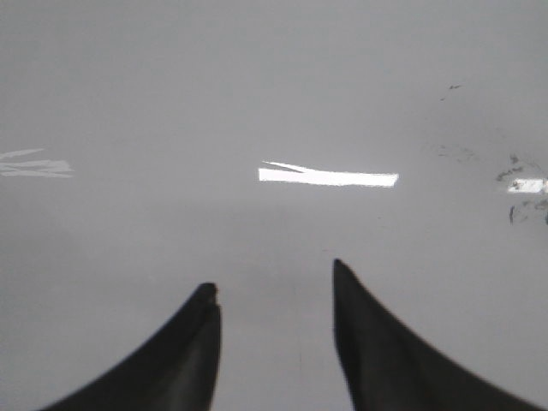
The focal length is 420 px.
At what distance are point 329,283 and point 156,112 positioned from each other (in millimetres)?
214

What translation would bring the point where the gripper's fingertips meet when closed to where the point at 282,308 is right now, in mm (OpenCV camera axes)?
(7, 67, 253)

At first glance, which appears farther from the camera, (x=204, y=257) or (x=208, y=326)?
(x=204, y=257)

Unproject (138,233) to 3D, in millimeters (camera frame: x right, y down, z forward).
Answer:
(-119, 34, 378)

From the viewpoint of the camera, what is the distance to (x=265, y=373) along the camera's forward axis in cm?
37.1

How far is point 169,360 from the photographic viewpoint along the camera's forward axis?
7.6 centimetres

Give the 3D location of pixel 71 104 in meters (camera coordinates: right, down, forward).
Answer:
(-0.179, -0.081, 0.381)

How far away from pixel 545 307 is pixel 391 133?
0.197m

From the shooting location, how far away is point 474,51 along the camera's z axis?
1.198 ft

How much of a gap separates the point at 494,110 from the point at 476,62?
1.73 inches

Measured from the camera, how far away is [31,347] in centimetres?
39.0

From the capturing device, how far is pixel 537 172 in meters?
0.364

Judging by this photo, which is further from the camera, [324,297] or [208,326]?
[324,297]

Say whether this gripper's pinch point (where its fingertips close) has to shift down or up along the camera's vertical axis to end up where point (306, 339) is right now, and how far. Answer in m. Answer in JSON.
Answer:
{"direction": "down", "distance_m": 0.093}

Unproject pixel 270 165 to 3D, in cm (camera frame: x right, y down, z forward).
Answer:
(-0.1, -2.6, 37.0)

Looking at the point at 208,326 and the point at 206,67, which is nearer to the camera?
the point at 208,326

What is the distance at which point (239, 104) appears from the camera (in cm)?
37.2

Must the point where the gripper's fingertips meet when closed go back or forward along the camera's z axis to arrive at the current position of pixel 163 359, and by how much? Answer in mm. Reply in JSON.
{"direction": "back", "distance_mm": 40}

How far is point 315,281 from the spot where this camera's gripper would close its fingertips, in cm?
25.7

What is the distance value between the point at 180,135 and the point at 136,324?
17.4 cm

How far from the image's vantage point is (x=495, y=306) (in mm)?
361

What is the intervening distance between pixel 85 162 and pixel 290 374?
26.2 cm

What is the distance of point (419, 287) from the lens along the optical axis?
36.4 centimetres

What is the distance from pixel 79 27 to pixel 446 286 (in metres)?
0.393

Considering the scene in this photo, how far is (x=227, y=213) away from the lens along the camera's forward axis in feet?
1.220
